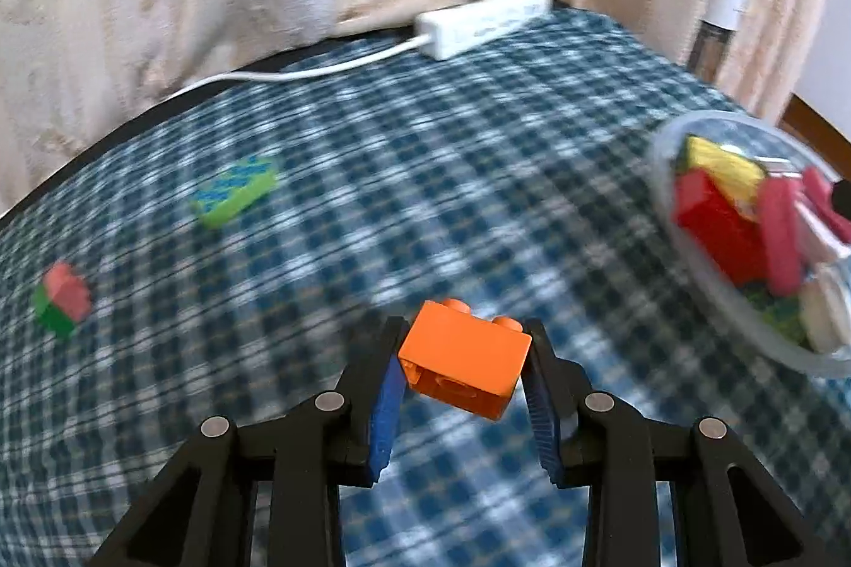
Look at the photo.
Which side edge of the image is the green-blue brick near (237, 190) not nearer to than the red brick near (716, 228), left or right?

Right

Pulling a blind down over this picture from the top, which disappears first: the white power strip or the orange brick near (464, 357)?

The white power strip

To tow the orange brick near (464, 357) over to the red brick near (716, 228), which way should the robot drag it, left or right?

Right

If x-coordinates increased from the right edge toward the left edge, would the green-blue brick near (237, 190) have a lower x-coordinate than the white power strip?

No

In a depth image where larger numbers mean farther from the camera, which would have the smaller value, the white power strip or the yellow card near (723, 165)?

The yellow card

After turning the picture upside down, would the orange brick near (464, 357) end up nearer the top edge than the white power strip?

Yes

